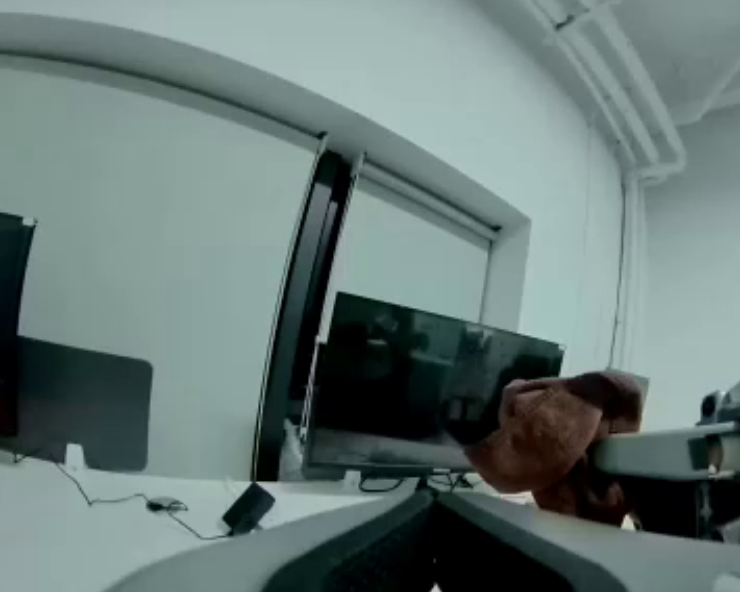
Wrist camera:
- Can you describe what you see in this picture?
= I see a white desk by windows with a dark screen, cables, small dark items and a crumpled brown cloth held up near a pale piece of equipment, with white pipes overhead.
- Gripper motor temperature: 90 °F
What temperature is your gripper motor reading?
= 90 °F
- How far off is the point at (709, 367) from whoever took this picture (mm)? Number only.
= 1208
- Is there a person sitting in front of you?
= No, nobody is in view.
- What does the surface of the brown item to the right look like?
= It looks soft, crumpled and folded.
